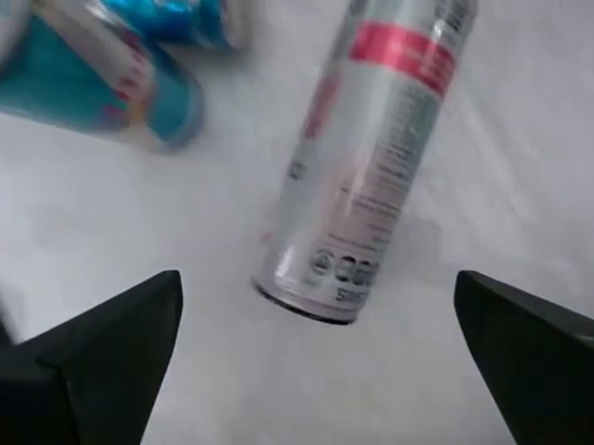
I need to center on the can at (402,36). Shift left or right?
right
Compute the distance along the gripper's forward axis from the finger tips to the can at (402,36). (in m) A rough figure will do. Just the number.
0.08
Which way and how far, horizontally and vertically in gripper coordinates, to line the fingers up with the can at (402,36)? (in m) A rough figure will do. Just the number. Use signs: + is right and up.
0.04, 0.07
